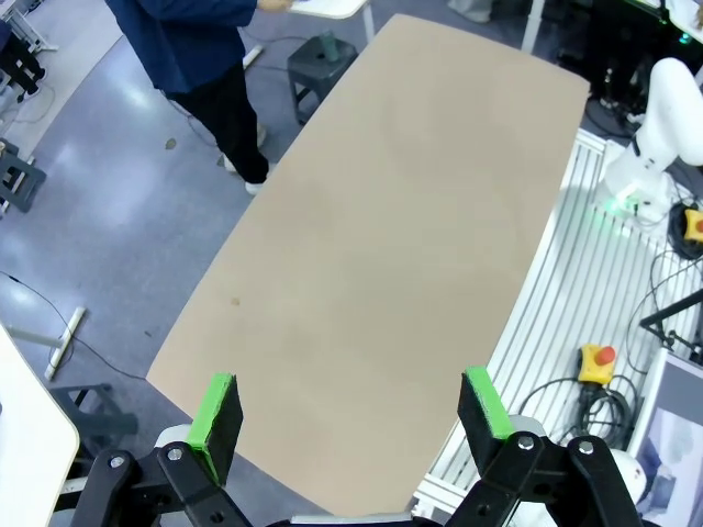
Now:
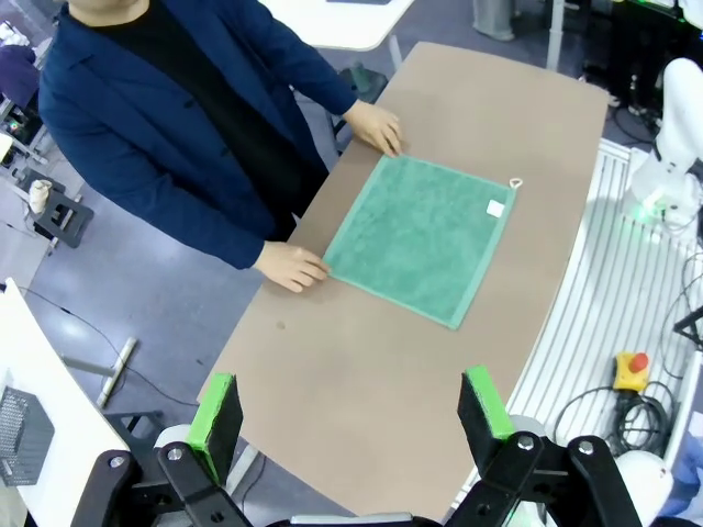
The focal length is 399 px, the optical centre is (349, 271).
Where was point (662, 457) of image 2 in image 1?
[626, 451]
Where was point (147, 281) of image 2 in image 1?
[97, 249]
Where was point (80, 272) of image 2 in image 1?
[30, 239]
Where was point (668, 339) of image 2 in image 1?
[634, 334]
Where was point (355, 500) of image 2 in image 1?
[313, 489]
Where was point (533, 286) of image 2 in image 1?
[502, 272]
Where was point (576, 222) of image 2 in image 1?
[549, 210]
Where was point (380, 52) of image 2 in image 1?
[353, 21]
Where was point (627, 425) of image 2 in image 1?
[591, 417]
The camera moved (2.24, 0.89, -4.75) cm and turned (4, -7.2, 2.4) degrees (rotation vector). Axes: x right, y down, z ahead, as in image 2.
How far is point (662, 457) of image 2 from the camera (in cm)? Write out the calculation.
Match in image 1: (626, 451)
Lens distortion: too large to triangulate
Estimated depth ≈ 62.9 cm
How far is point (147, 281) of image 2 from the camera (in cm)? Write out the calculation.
Match in image 1: (97, 249)
Lens distortion: too large to triangulate
Estimated depth ≈ 222.4 cm
